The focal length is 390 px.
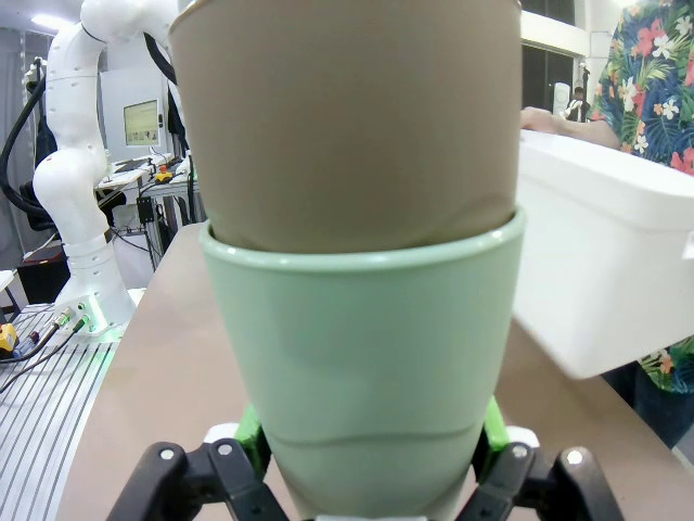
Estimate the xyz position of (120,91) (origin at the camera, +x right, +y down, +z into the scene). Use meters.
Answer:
(-2.990, -2.412, 4.145)

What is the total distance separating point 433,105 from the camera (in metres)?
0.05

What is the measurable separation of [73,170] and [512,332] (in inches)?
30.96

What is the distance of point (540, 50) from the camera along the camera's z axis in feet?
17.22

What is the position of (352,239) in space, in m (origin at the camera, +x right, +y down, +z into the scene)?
(0.001, -0.005, 0.061)

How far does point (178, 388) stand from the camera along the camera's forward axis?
0.41m

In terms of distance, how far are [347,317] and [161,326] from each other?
549 millimetres

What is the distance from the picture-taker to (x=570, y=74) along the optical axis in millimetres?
5441

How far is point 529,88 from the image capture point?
551.9cm

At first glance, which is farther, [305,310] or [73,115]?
[73,115]

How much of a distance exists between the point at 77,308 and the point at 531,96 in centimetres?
685.0

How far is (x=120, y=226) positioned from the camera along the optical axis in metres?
2.40

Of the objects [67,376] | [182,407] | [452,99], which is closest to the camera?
[452,99]

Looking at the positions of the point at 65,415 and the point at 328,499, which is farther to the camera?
the point at 65,415

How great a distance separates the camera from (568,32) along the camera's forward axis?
508.0 cm

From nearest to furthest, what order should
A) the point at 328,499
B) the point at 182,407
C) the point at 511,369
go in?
the point at 328,499, the point at 182,407, the point at 511,369

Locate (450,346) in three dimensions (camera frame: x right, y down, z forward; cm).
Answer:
(1.9, 1.4, 7.0)

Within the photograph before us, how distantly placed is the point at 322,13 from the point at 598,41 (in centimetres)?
752.4

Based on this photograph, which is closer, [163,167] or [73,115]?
[73,115]

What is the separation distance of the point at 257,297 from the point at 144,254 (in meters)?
2.67

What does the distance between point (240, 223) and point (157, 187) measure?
2.40 metres

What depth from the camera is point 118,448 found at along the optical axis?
321 mm

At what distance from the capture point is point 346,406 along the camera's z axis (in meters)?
0.07
